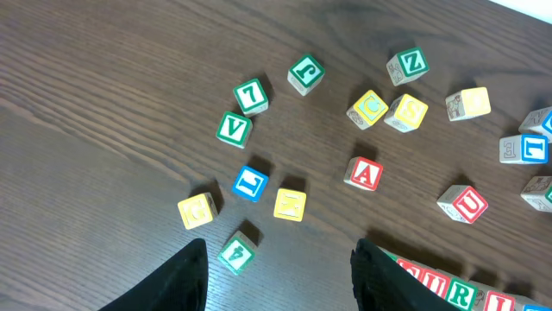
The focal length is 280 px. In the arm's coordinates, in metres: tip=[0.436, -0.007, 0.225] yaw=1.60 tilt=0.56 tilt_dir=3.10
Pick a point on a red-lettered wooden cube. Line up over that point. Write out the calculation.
Red-lettered wooden cube: at (363, 174)
Going straight down, the gripper lands at: (268, 206)
Error right in the image ≈ 0.102 m
Error up in the image ≈ 0.036 m
Image right, in the arm's axes = (cos(yaw), sin(yaw)) = (cos(1.60), sin(1.60)) = (-0.029, 1.000)
Image up, in the arm's axes = (-sin(yaw), cos(yaw)) = (-1.000, -0.029)
Move = error right · image right + error up · image up = 0.102 · (-0.029, 1.000) + 0.036 · (-1.000, -0.029) = (-0.039, 0.101) m
Target = tip + move = (0.436, -0.007) + (-0.039, 0.101) = (0.397, 0.094) m
Length of the move = √((-0.039)² + 0.101²) = 0.108 m
Lined up already (within 0.02 m)? 0.108 ≥ 0.02, so no
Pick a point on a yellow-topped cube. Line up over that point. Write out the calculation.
Yellow-topped cube: at (368, 109)
Going straight down, the gripper lands at: (268, 206)
Error right in the image ≈ 0.108 m
Error up in the image ≈ 0.106 m
Image right, in the arm's axes = (cos(yaw), sin(yaw)) = (cos(1.60), sin(1.60)) = (-0.029, 1.000)
Image up, in the arm's axes = (-sin(yaw), cos(yaw)) = (-1.000, -0.029)
Move = error right · image right + error up · image up = 0.108 · (-0.029, 1.000) + 0.106 · (-1.000, -0.029) = (-0.109, 0.105) m
Target = tip + move = (0.436, -0.007) + (-0.109, 0.105) = (0.327, 0.098) m
Length of the move = √((-0.109)² + 0.105²) = 0.151 m
Lined up already (within 0.02 m)? 0.151 ≥ 0.02, so no
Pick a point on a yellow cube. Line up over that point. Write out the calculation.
Yellow cube: at (290, 199)
Going straight down, the gripper lands at: (268, 206)
Error right in the image ≈ 0.023 m
Error up in the image ≈ 0.009 m
Image right, in the arm's axes = (cos(yaw), sin(yaw)) = (cos(1.60), sin(1.60)) = (-0.029, 1.000)
Image up, in the arm's axes = (-sin(yaw), cos(yaw)) = (-1.000, -0.029)
Move = error right · image right + error up · image up = 0.023 · (-0.029, 1.000) + 0.009 · (-1.000, -0.029) = (-0.010, 0.023) m
Target = tip + move = (0.436, -0.007) + (-0.010, 0.023) = (0.426, 0.016) m
Length of the move = √((-0.010)² + 0.023²) = 0.025 m
Lined up already (within 0.02 m)? 0.025 ≥ 0.02, so no
